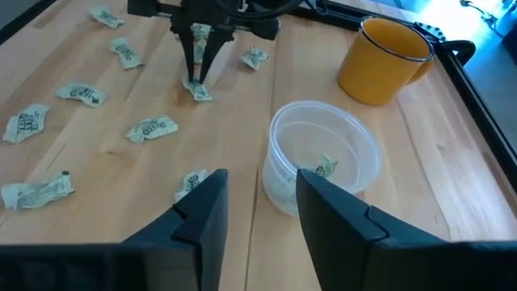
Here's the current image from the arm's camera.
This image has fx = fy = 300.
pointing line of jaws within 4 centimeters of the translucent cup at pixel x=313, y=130 no
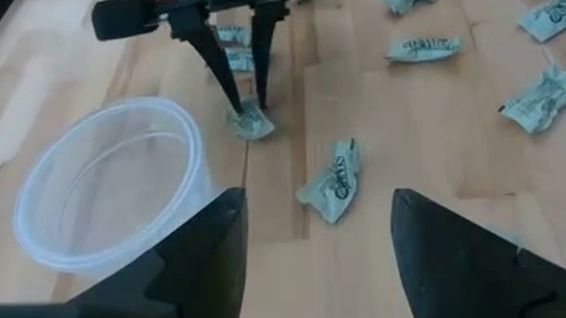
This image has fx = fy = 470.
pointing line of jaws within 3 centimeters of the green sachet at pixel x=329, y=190 no
